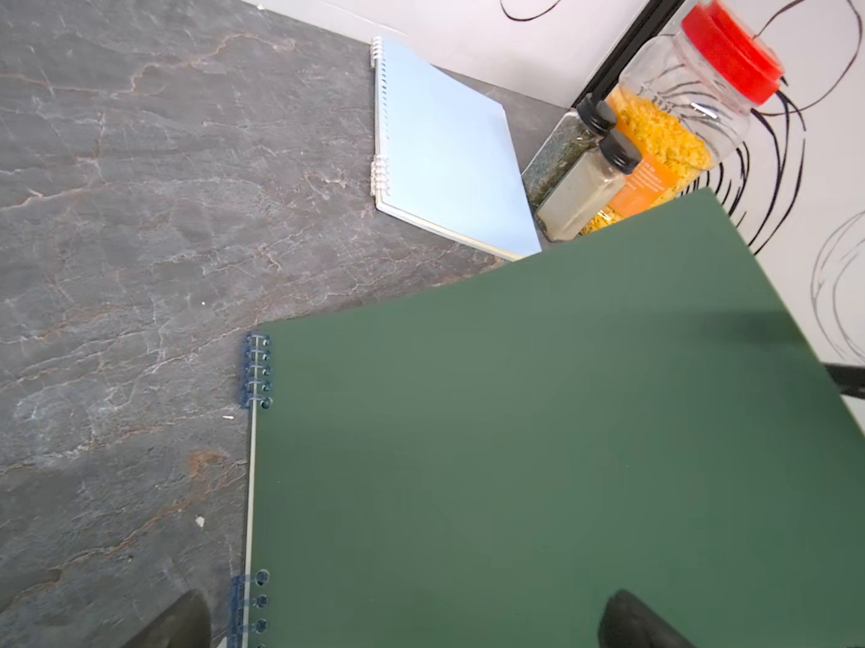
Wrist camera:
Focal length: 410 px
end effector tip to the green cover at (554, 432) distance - 11.6 centimetres.
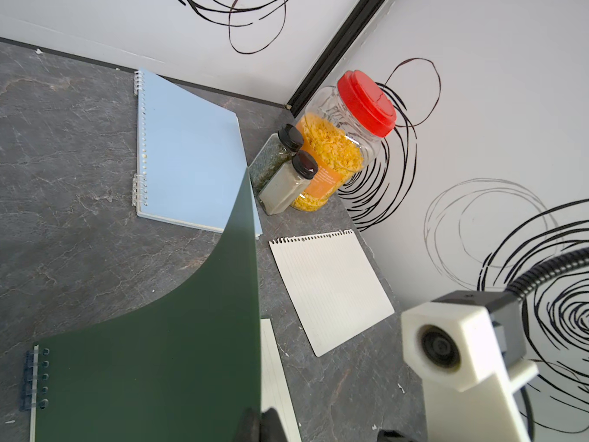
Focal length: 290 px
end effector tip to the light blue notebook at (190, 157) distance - 41.7 centimetres.
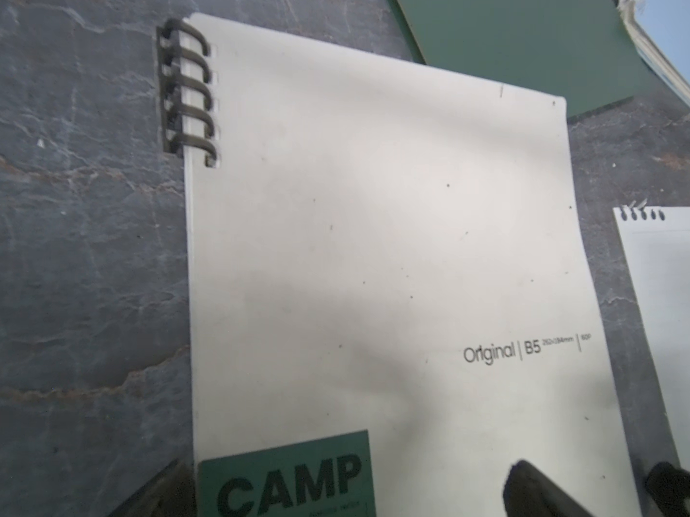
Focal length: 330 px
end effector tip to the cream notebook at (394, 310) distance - 5.7 centimetres.
